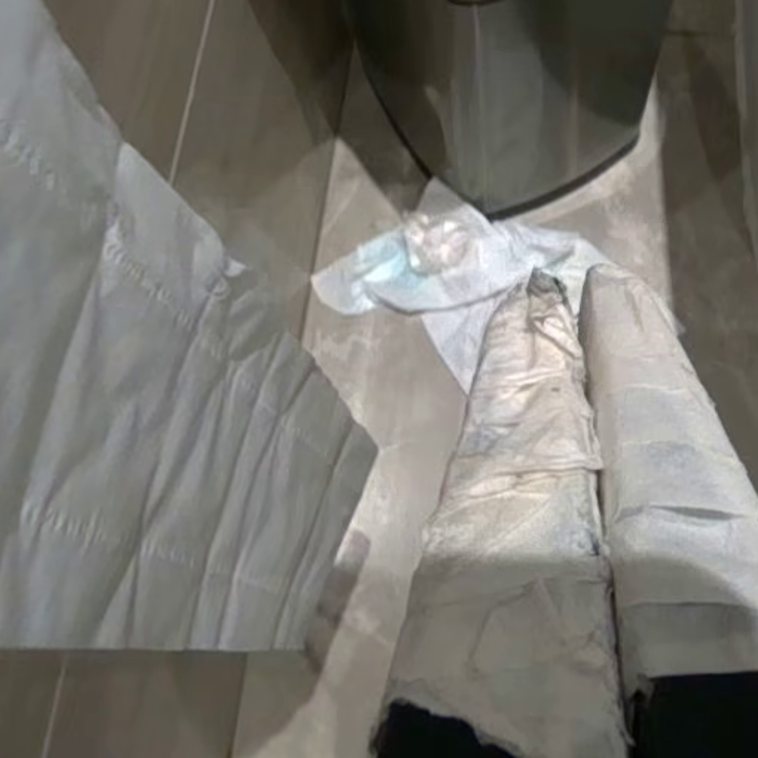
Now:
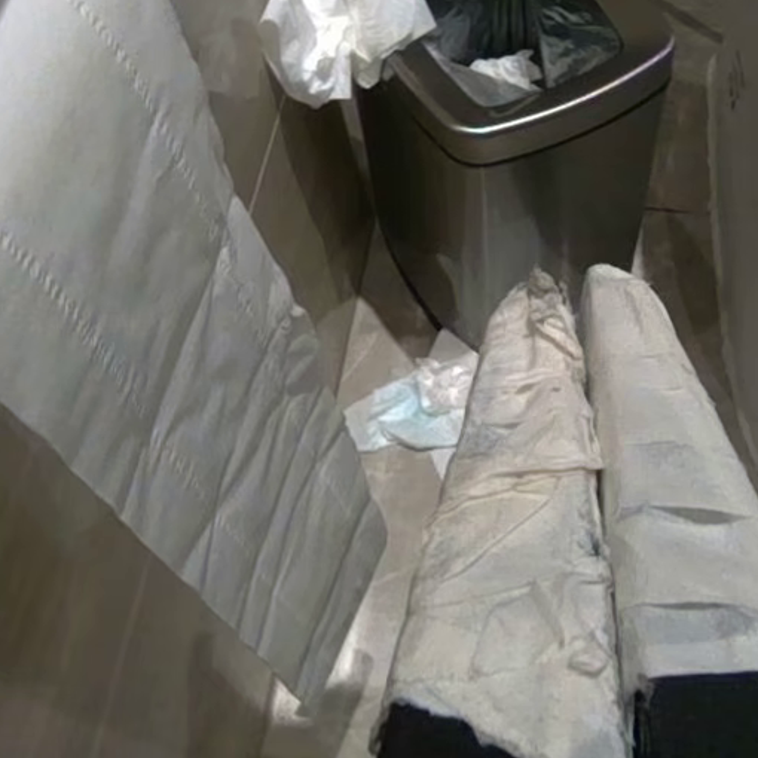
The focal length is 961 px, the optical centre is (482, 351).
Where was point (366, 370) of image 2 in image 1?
[348, 223]
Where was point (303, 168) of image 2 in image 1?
out of view
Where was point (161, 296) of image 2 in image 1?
[4, 341]
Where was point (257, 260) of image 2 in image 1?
[170, 222]
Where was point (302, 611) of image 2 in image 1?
[271, 580]
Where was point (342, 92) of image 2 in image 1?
out of view
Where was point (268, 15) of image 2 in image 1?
out of view
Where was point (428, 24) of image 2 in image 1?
out of view
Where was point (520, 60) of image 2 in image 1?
out of view
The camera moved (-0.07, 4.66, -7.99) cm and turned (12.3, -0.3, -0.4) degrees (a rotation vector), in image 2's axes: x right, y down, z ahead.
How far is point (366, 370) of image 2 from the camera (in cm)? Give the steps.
Same point in image 1: (348, 223)
Lens distortion: small
Without the rotation = (348, 223) rotated by (-12.3, 0.3, 0.4) degrees = (354, 429)
Disparity in y = 429 - 370 = 59 px
Pixels from centre = 429 - 351 = 78 px
Depth = (focal length * move down - pixels from centre * move ahead) / disparity = (961 * 4.66 - 78 * (-7.99)) / 59 = (4478.26 - (-623.22)) / 59 = 5101.48 / 59 = 86.5 cm
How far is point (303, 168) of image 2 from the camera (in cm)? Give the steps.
Same point in image 1: out of view, so can't triangulate
Depth: about 70.8 cm
